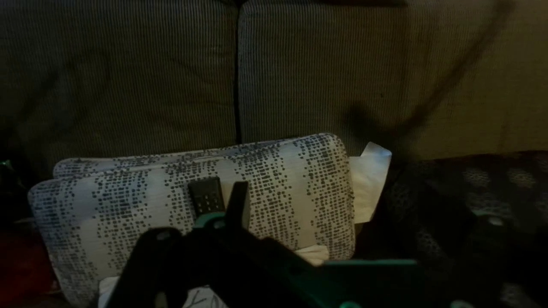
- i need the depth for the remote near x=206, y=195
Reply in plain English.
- Seen from the camera, the remote near x=206, y=195 lies at a depth of 494 millimeters.
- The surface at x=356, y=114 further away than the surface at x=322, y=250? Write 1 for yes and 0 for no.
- 1
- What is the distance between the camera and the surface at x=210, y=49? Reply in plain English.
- The surface at x=210, y=49 lies at roughly 622 millimeters from the camera.
